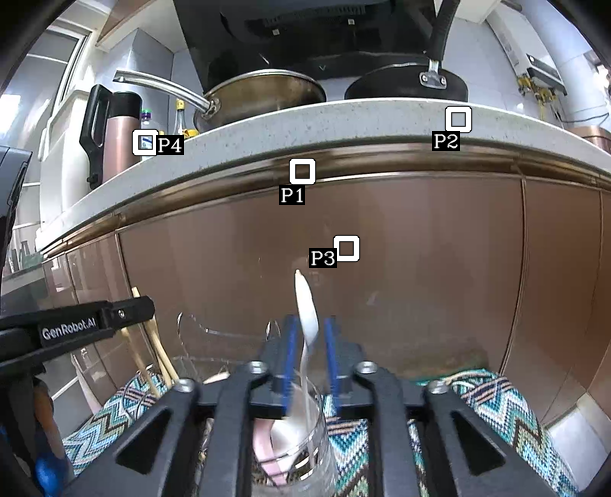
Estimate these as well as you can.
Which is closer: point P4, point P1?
point P1
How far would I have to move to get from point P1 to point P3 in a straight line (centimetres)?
roughly 8.9 cm
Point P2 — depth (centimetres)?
roughly 17.8 cm
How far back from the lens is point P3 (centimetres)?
roughly 23.5 cm
